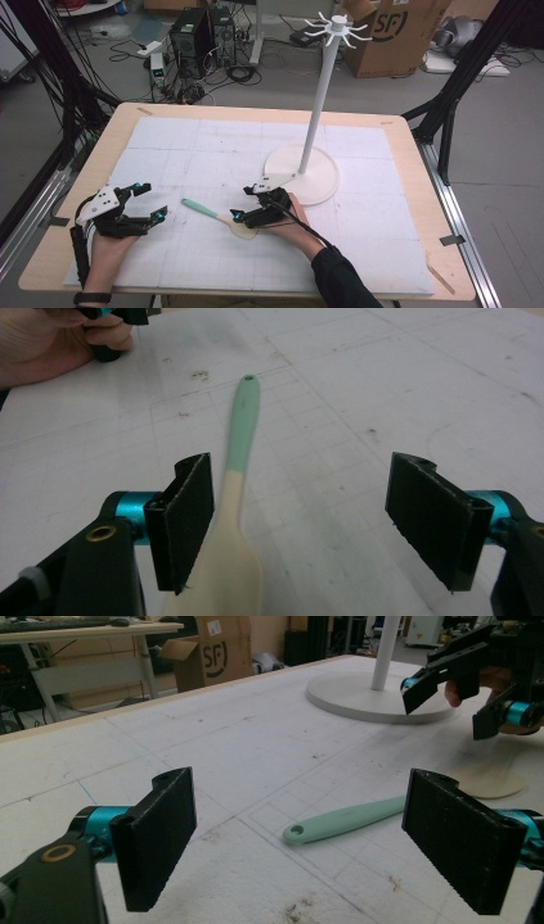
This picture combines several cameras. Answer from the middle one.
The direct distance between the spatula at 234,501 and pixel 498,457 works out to 15.7 cm.
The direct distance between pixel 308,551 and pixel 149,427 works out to 14.8 cm.
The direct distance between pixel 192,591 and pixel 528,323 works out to 37.0 cm.
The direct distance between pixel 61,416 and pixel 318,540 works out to 22.6 cm.
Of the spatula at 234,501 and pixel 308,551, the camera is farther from the spatula at 234,501.
